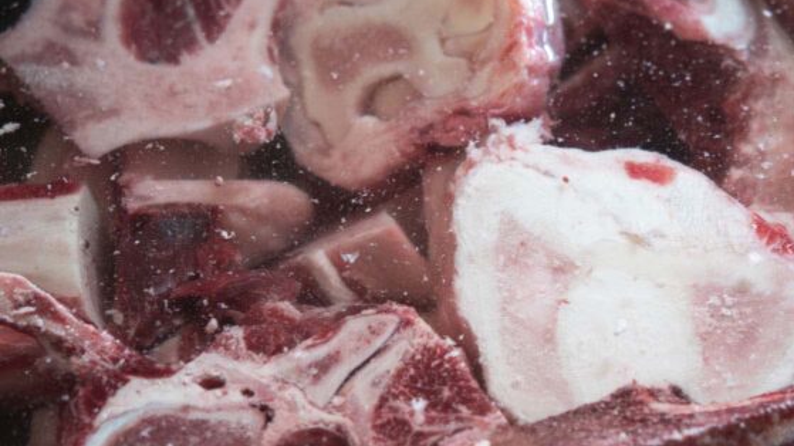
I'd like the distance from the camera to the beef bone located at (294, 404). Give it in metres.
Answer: Somewhere near 0.749 m.
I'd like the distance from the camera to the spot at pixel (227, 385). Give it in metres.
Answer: Somewhere near 0.754 m.
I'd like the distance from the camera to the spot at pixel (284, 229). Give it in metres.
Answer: Somewhere near 0.800 m.
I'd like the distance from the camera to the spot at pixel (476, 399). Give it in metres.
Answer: Somewhere near 0.752 m.
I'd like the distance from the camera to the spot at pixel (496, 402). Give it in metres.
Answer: Somewhere near 0.757 m.
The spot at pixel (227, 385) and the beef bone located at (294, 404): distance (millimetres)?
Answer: Just about 21 mm.
